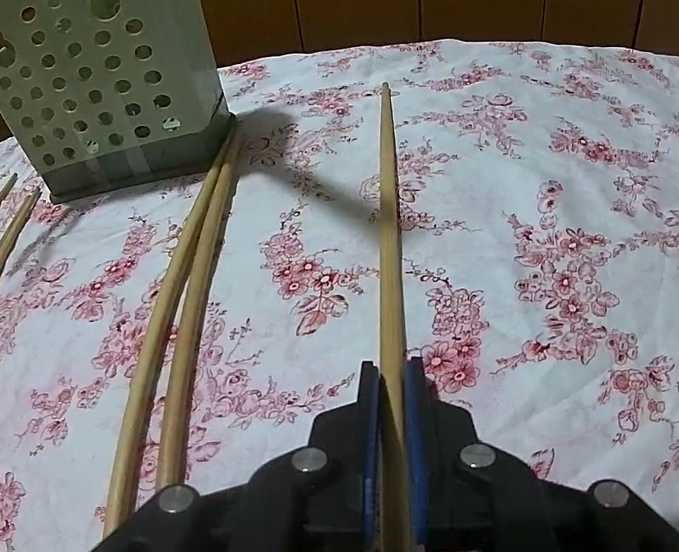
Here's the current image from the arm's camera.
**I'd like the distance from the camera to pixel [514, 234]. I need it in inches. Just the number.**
6.5

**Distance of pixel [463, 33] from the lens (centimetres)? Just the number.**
120.0

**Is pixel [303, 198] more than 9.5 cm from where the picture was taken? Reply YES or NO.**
YES

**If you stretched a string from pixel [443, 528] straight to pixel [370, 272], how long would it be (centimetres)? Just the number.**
11.1

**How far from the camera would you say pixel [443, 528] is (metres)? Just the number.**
0.060

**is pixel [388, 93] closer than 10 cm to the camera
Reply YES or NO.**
NO

